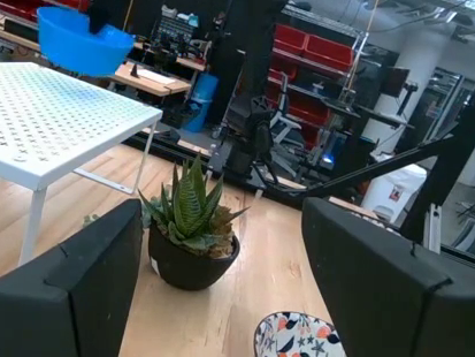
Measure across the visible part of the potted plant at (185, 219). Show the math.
True size: about 10.6 cm
Opposite edges: (161, 190), (226, 269)
Apparent size = sqrt((226 - 161)^2 + (269 - 190)^2) = 102 px
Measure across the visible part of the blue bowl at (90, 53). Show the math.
True size: about 9.8 cm
Opposite edges: (40, 26), (122, 61)
Apparent size = sqrt((122 - 40)^2 + (61 - 26)^2) = 89 px
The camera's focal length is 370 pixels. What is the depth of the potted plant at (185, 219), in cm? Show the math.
Distance from the camera = focal length * true size / apparent size = 370 * 10.6 / 102 = 38.5 cm
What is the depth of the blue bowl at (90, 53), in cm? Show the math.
Distance from the camera = focal length * true size / apparent size = 370 * 9.8 / 89 = 40.7 cm
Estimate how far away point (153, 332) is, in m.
0.331
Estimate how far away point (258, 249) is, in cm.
54.3
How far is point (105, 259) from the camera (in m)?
0.073
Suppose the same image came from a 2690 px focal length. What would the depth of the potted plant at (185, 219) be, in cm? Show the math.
Distance from the camera = focal length * true size / apparent size = 2690 * 10.6 / 102 = 279.5 cm
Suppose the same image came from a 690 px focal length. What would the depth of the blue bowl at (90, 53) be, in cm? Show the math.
Distance from the camera = focal length * true size / apparent size = 690 * 9.8 / 89 = 76.0 cm
